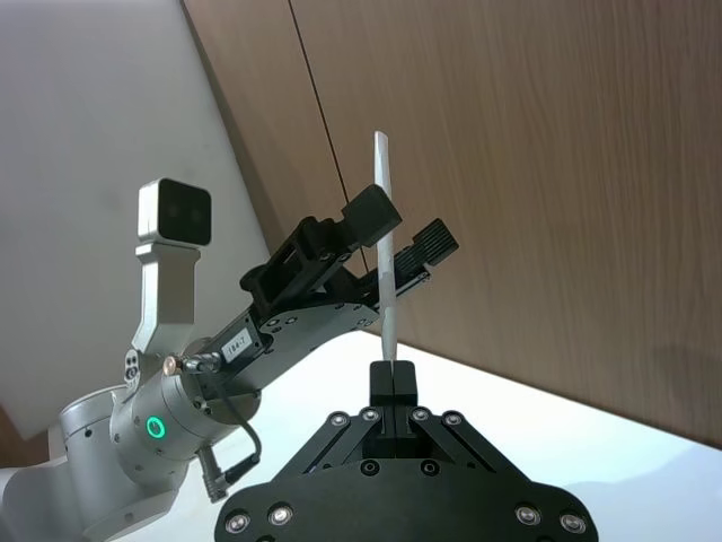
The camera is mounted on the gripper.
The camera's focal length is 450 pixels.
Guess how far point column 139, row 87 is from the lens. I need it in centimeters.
~81.8 cm

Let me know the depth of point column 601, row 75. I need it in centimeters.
~33.5 cm

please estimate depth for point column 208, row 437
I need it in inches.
~9.7 in

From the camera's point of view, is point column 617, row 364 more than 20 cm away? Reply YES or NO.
YES

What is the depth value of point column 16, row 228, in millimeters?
~742 mm

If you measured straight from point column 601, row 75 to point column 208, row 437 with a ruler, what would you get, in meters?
~0.373 m

